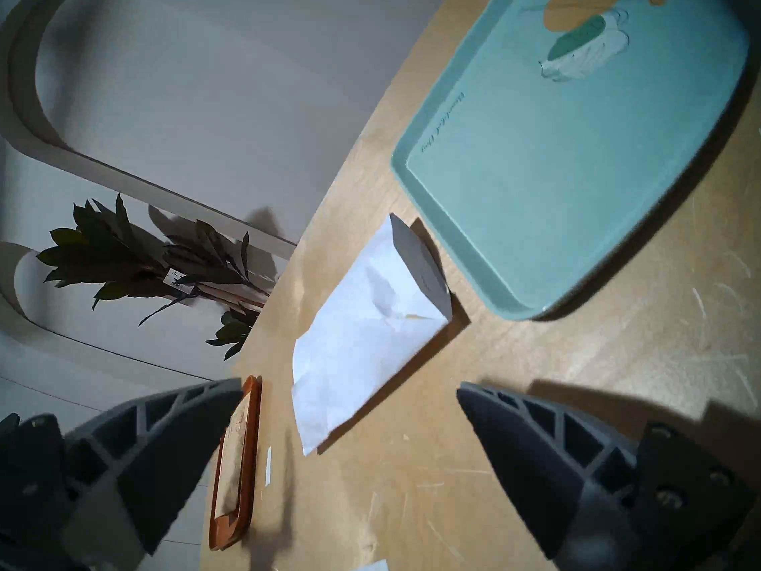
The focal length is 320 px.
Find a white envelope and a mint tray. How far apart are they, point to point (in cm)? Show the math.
White envelope: at (365, 337), depth ~ 20.4 cm
Mint tray: at (550, 171), depth ~ 15.2 cm
Gap across the image ~ 12.8 cm
Depth gap = 20.4 - 15.2 = 5.2 cm
Straight-line distance = sqrt(gap across the image**2 + depth gap**2) = sqrt(12.8**2 + 5.2**2) = 13.8 cm
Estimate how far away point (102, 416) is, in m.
0.066
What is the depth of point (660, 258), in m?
0.099
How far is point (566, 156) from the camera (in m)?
0.145
